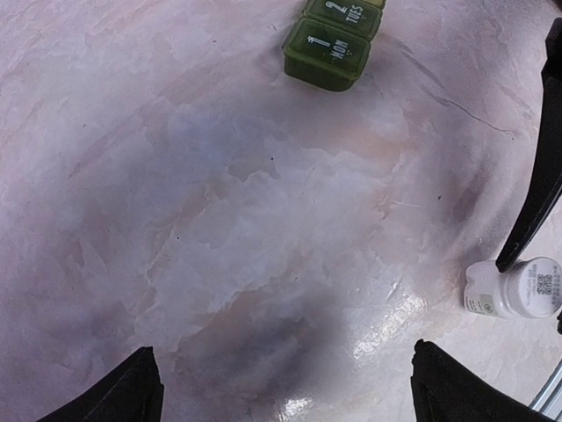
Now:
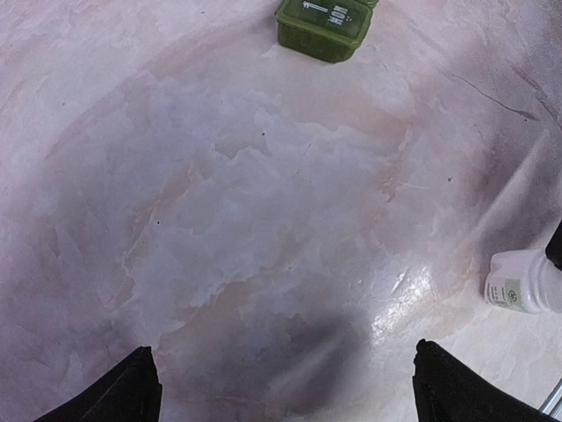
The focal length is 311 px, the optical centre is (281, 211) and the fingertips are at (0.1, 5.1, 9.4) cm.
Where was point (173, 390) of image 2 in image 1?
[191, 389]
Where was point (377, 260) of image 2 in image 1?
[373, 271]
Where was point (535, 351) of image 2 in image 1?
[521, 353]
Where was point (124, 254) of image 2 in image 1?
[146, 266]
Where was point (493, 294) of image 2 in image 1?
[471, 305]
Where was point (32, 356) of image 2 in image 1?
[55, 359]
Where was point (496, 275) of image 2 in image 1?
[472, 287]
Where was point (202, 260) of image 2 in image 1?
[218, 271]
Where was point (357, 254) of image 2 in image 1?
[356, 266]
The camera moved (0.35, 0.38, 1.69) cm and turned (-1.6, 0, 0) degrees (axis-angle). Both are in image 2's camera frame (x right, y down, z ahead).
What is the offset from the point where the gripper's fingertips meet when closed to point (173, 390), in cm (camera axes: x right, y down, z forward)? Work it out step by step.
Match in image 1: (191, 389)
Lens distortion: too large to triangulate
Estimated depth ≈ 11.4 cm
Right of the camera ≈ -4.7 cm
Down from the camera ≈ 7.8 cm
From the fingertips = (right, down, depth) − fingertips = (-4.7, 7.8, 11.4) − (0.1, 5.1, 9.4) = (-4.8, 2.7, 2.0) cm
Between the fingers? no
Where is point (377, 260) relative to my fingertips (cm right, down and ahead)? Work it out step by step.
Match in image 1: (373, 271)
Lens distortion: small
With the camera's turn undone = (373, 271) rotated by (1.6, 0, 0) degrees = (373, 262)
Shift in x = 373 − 377 = -4 px, too small to triangulate
Estimated depth ≈ 12.8 cm
Right of the camera ≈ 4.1 cm
Down from the camera ≈ 2.1 cm
From the fingertips = (right, down, depth) − fingertips = (4.1, 2.1, 12.8) − (0.1, 5.1, 9.4) = (4.0, -3.0, 3.4) cm
Between the fingers? no
